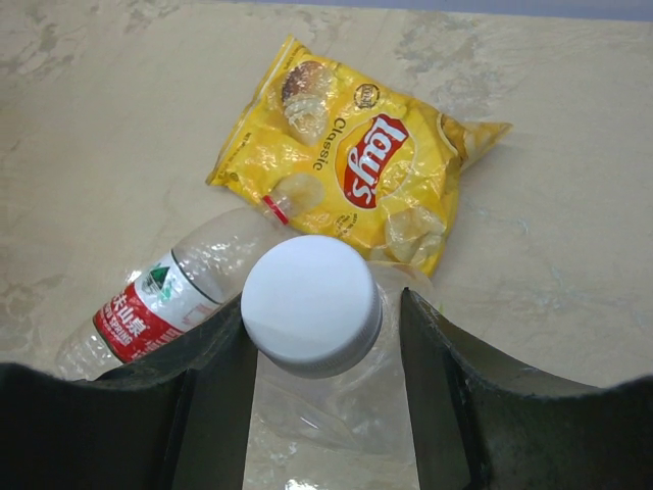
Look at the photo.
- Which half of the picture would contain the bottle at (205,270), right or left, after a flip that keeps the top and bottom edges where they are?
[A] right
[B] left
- A
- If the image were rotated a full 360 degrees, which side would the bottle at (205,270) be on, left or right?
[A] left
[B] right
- A
